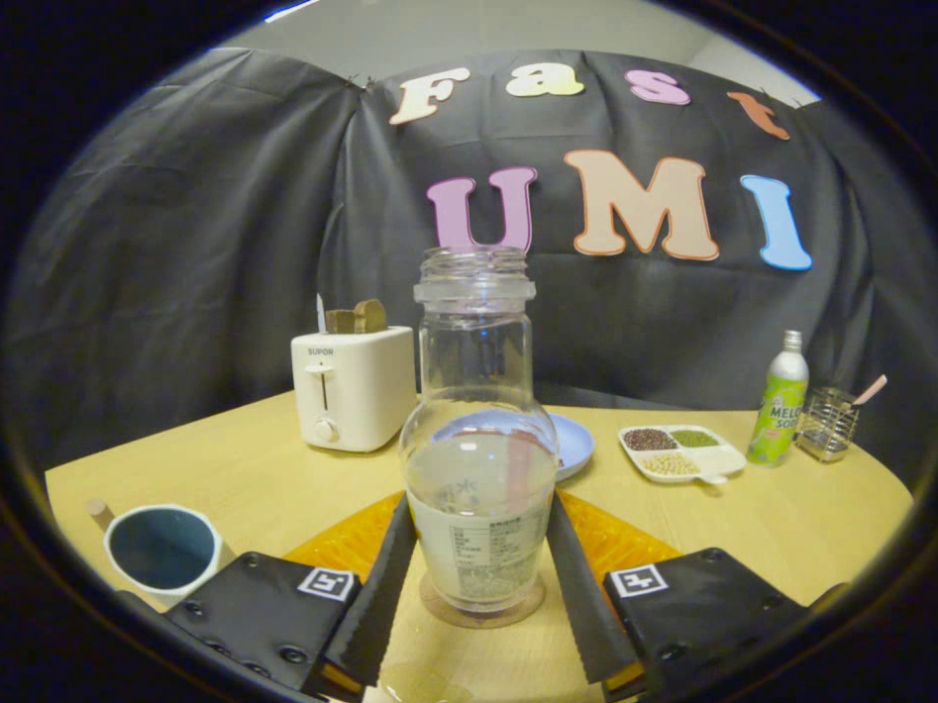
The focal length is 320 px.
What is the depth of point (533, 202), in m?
0.682
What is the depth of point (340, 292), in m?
0.947
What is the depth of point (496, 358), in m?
0.104
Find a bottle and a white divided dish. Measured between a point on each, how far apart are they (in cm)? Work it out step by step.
Bottle: at (476, 434), depth ≈ 10.4 cm
White divided dish: at (714, 461), depth ≈ 29.7 cm
Offset in the image plane ≈ 28.6 cm
Depth offset = 29.7 - 10.4 = 19.3 cm
Distance = sqrt(offset in the image plane^2 + depth offset^2) = sqrt(28.6^2 + 19.3^2) = 34.5 cm
